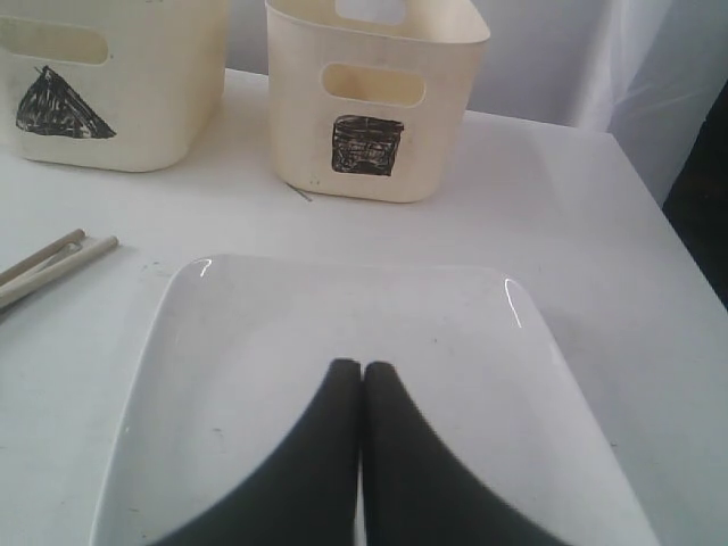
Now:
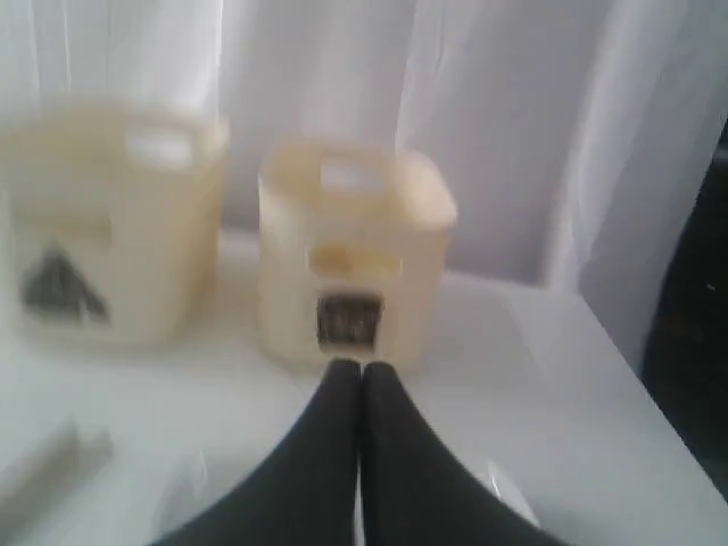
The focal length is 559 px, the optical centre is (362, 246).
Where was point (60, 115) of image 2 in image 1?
out of view
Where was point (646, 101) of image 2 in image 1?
out of view
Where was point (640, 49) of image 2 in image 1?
out of view
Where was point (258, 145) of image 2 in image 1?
out of view
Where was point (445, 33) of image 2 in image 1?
out of view
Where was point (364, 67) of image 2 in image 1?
out of view
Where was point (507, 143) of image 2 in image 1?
out of view
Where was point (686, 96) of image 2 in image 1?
out of view
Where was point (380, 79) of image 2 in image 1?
out of view
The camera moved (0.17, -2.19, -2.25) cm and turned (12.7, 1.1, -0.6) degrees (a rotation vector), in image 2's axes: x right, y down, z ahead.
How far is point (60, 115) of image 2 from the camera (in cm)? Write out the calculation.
In image 1: out of view, so can't triangulate
Estimated depth ≈ 54.5 cm
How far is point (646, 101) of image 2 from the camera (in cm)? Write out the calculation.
In image 1: out of view, so can't triangulate
Estimated depth ≈ 66.1 cm
